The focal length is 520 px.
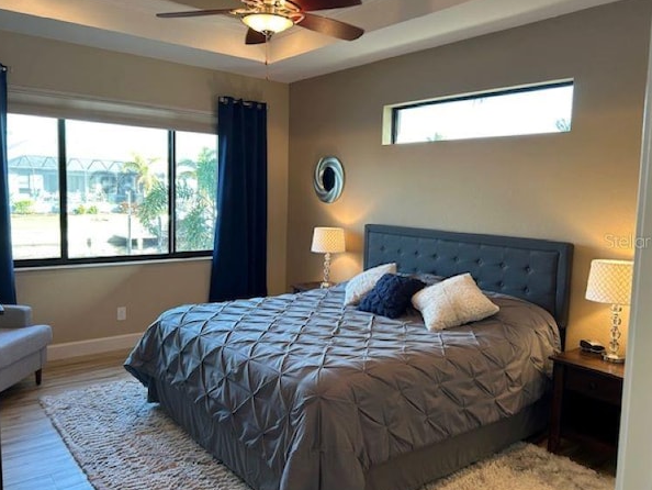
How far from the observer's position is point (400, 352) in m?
2.69

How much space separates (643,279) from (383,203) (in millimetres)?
4244

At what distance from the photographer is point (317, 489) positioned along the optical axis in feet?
7.16

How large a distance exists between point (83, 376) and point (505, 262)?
339 cm

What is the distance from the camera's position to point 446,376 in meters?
2.65

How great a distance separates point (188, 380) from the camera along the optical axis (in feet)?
9.79

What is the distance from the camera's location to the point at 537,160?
3587mm

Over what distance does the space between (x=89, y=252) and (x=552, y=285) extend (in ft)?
13.0

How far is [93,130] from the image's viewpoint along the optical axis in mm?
4752

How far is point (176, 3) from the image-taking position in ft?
13.7

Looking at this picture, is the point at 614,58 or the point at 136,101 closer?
the point at 614,58

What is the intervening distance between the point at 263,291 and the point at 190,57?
2478 millimetres

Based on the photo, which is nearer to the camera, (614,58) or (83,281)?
(614,58)

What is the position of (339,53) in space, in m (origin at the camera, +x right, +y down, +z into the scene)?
(0.12, -1.67, 4.50)

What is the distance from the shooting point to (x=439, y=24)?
3.65m

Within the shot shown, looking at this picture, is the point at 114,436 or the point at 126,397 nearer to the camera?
the point at 114,436

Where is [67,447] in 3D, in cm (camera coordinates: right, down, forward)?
(-150, 118, 305)

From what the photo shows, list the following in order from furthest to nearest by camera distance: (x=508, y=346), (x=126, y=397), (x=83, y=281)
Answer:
(x=83, y=281)
(x=126, y=397)
(x=508, y=346)

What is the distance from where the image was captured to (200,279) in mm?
5400

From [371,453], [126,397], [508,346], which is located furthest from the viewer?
[126,397]

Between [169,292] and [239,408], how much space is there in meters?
2.91

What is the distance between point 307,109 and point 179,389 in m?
3.44

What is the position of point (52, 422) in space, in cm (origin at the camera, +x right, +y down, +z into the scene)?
(-175, 113, 336)
